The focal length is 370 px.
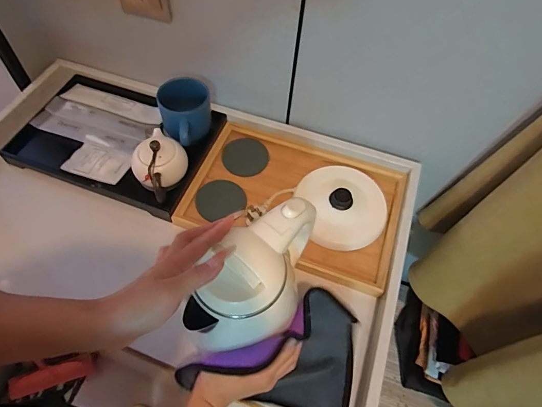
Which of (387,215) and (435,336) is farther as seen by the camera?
(435,336)

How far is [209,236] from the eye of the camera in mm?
351

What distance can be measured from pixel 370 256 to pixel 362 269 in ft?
0.086

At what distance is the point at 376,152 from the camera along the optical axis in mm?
636

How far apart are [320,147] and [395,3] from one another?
0.241m

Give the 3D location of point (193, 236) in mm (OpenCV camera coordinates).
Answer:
(-76, 32, 354)

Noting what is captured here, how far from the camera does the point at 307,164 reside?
653mm

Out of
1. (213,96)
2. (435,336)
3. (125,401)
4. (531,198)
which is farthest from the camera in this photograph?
(125,401)

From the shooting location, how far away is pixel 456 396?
0.615m

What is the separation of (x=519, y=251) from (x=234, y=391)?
0.434 metres

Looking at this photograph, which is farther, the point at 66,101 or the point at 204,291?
the point at 66,101

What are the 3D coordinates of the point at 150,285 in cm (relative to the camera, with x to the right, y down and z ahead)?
(-10.1, 6.7, 30.1)

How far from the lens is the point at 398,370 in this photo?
857 millimetres

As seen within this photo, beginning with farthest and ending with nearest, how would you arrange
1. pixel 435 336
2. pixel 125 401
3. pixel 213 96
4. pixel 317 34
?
pixel 125 401 → pixel 435 336 → pixel 213 96 → pixel 317 34

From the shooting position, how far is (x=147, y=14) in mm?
571

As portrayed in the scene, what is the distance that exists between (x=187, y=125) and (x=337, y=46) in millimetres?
265

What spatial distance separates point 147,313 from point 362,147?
47.3 cm

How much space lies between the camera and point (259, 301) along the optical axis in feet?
1.136

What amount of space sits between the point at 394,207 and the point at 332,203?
0.356ft

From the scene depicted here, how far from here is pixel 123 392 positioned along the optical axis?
1.209m

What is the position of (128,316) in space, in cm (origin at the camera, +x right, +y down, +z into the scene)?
(-11.2, 8.9, 28.5)

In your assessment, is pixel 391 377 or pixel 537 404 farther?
pixel 391 377

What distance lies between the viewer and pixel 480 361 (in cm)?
57.0
